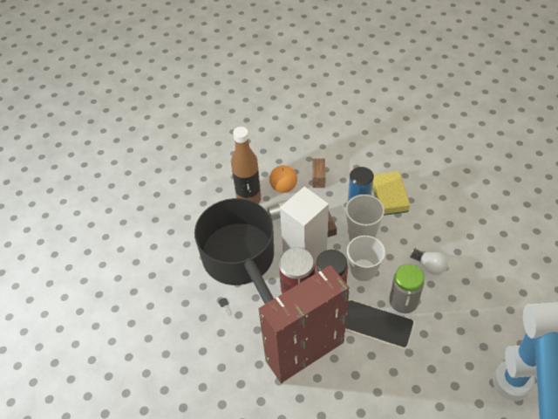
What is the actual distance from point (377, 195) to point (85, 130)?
0.785m

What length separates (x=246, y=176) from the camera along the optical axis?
4.671ft

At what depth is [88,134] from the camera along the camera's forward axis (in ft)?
5.514

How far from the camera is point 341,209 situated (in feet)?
4.945

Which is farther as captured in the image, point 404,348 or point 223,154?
point 223,154

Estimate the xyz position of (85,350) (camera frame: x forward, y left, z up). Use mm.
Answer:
(1319, 398, -290)

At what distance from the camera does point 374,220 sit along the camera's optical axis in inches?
56.14

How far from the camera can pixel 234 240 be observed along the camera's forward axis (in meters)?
1.461

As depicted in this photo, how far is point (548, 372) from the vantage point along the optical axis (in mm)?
1025

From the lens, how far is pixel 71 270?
4.711ft

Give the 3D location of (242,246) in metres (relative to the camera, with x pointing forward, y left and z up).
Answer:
(1.451, 0.082, -0.084)

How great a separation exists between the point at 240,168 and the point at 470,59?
806 mm

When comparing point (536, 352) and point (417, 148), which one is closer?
point (536, 352)

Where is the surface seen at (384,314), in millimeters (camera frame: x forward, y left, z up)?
(1332, -221, -219)

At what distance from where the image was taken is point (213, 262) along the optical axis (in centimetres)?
133.5

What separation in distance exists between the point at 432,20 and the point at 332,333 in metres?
1.104

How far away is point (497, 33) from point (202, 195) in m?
0.997

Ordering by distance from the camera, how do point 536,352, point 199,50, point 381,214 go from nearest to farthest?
1. point 536,352
2. point 381,214
3. point 199,50

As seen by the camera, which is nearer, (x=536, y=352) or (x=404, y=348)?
(x=536, y=352)

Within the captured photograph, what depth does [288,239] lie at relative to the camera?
53.43 inches

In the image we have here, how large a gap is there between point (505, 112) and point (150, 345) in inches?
42.08

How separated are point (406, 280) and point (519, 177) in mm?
481

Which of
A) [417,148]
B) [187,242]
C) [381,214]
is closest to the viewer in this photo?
[381,214]
